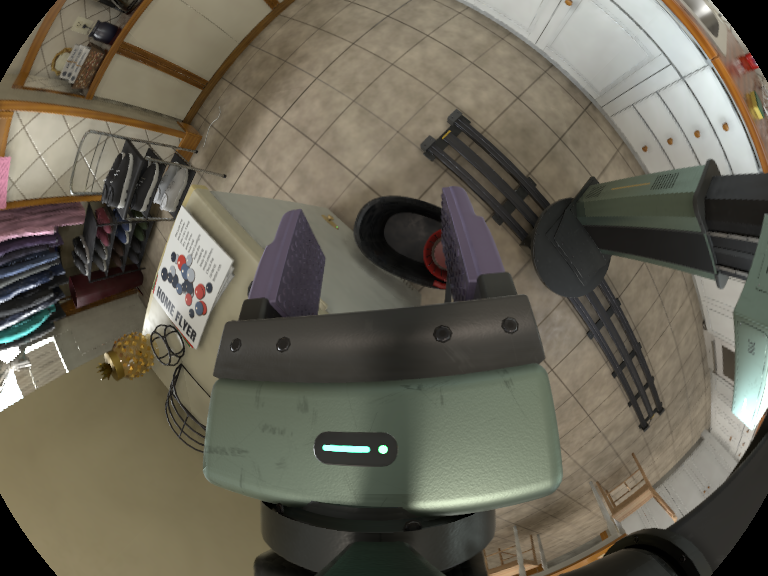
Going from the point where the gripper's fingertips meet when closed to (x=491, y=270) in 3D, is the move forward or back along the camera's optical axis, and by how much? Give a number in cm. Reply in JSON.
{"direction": "back", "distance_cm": 4.9}

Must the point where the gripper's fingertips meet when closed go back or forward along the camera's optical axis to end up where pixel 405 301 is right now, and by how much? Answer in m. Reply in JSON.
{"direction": "forward", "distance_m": 0.835}

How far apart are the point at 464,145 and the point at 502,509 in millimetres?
2821

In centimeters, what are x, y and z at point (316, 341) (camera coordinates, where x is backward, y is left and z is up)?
(-6.8, 1.8, -1.4)

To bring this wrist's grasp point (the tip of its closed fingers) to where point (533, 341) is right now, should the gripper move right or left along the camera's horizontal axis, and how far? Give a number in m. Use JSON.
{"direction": "right", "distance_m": 0.041}

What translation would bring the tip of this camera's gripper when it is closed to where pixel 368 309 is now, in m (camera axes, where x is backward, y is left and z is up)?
(-0.528, 0.035, -0.085)

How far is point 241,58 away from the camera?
1115 millimetres

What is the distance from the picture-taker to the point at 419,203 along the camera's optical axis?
0.862 metres

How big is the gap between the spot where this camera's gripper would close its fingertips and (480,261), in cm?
6.2

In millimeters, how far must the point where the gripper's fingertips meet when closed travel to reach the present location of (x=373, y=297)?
625

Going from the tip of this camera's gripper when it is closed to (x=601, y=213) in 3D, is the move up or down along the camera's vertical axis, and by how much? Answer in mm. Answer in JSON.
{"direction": "up", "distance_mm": 233}

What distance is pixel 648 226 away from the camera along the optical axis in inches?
18.43

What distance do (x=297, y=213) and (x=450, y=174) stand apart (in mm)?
1204

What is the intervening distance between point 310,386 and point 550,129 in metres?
1.540

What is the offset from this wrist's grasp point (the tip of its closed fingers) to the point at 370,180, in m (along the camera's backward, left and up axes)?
(-1.082, 0.062, 0.494)

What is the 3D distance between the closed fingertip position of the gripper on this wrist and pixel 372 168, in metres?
1.203

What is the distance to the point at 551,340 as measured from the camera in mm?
1238

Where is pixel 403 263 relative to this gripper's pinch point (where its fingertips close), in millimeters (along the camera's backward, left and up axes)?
(-969, -86, 72)

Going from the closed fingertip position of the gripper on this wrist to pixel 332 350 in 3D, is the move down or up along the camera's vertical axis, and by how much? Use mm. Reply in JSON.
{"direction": "down", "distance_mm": 47}

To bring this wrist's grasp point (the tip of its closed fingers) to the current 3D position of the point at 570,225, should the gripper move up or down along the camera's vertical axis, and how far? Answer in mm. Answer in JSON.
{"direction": "up", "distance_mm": 227}
